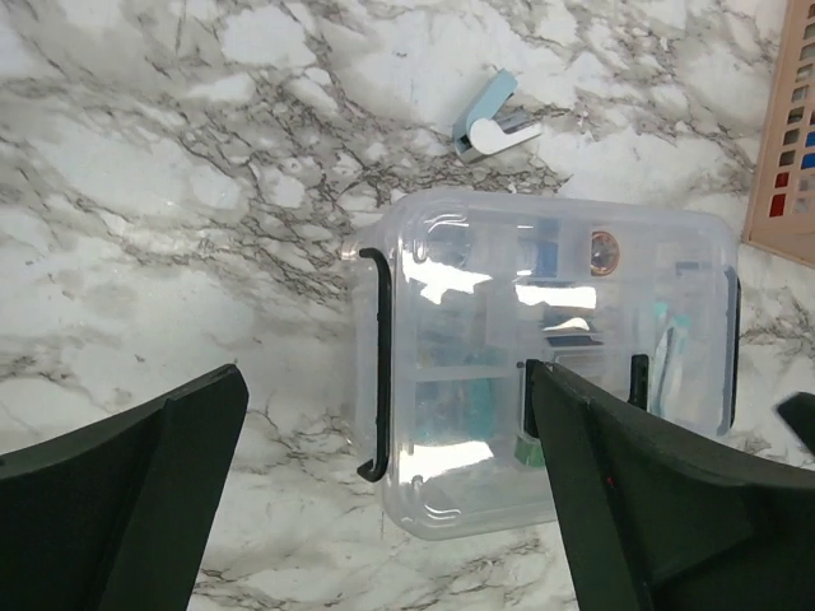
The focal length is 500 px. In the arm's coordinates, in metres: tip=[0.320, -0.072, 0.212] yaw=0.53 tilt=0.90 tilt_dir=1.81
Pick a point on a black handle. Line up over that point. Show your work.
Black handle: at (375, 470)
Where the gripper would land: (297, 332)
Error right in the image ≈ 0.017 m
Error up in the image ≈ -0.056 m
Image right, in the arm's axes = (cos(yaw), sin(yaw)) = (cos(0.53), sin(0.53)) = (0.863, 0.506)
Image up, in the arm's axes = (-sin(yaw), cos(yaw)) = (-0.506, 0.863)
Move = error right × image right + error up × image up = 0.017 × (0.863, 0.506) + (-0.056) × (-0.506, 0.863) = (0.043, -0.040) m
New position = tip + move = (0.320, -0.072) + (0.043, -0.040) = (0.363, -0.112) m
Distance to move = √(0.043² + (-0.040)²) = 0.059 m
Lined up to begin with (within 0.02 m)? 0.059 ≥ 0.02, so no
